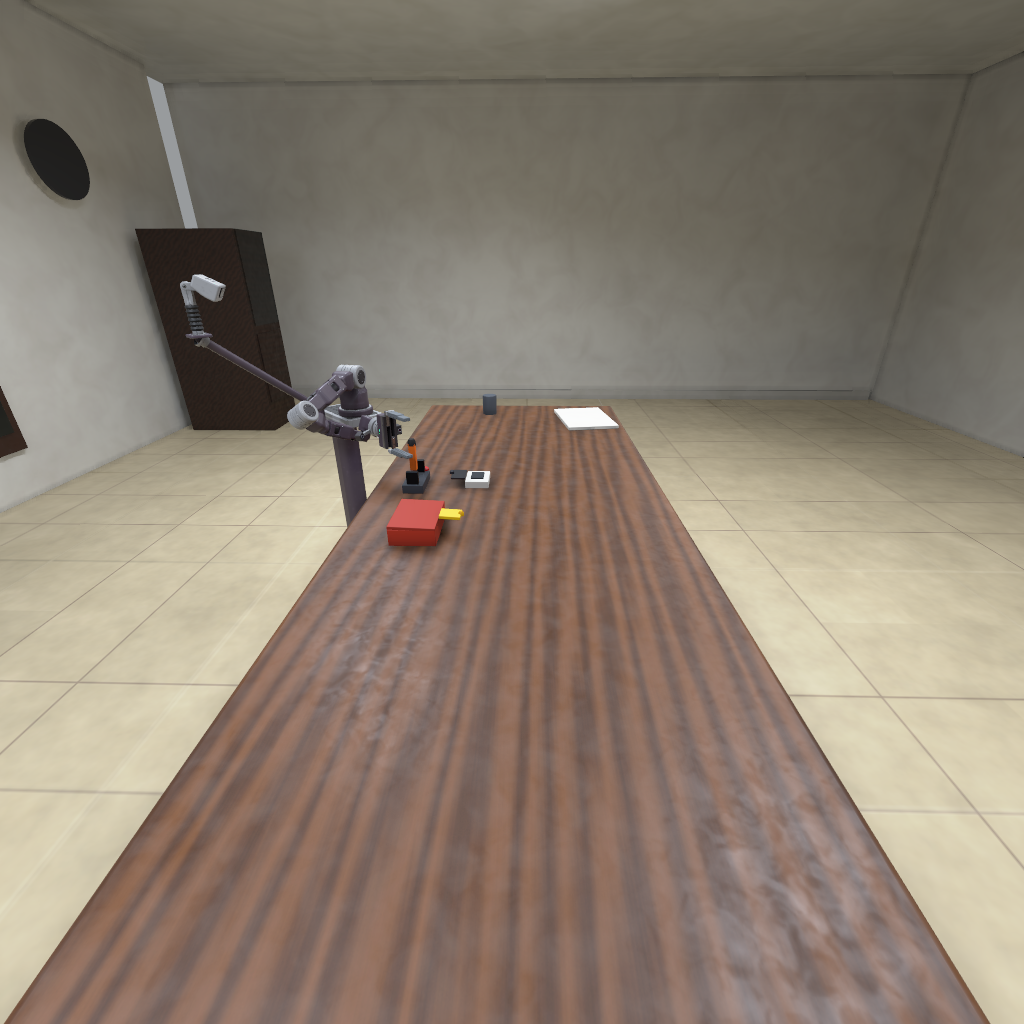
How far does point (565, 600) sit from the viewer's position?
1128 mm

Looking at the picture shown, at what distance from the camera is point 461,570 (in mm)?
1242

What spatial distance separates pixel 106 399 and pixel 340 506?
2.54 m

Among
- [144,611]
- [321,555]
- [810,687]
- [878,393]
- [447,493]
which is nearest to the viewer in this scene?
[447,493]

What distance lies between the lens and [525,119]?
5085mm

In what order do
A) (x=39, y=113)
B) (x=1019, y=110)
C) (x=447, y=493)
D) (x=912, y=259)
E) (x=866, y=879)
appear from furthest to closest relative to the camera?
(x=912, y=259) → (x=1019, y=110) → (x=39, y=113) → (x=447, y=493) → (x=866, y=879)

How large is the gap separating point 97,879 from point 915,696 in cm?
274.1

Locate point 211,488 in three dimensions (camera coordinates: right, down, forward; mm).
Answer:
(-2260, -177, 3734)

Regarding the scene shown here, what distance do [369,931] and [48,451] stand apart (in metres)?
4.63

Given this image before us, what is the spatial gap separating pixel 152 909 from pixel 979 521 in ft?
14.33

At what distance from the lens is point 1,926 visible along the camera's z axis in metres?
1.24

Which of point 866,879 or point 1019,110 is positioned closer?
point 866,879

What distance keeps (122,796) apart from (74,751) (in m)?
0.32

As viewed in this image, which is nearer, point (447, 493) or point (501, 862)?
point (501, 862)

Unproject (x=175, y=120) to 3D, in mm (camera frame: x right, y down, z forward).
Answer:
(-3500, -4072, 5164)

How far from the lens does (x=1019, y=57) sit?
437.6cm

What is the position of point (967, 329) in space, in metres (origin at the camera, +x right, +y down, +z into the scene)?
(4.463, -1.788, 4.865)

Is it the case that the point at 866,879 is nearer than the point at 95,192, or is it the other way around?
the point at 866,879

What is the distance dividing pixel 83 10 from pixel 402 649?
18.242 feet

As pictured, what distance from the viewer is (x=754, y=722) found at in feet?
2.70

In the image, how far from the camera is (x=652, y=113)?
16.525 ft

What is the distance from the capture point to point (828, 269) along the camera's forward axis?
18.409ft

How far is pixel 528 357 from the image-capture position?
240.84 inches
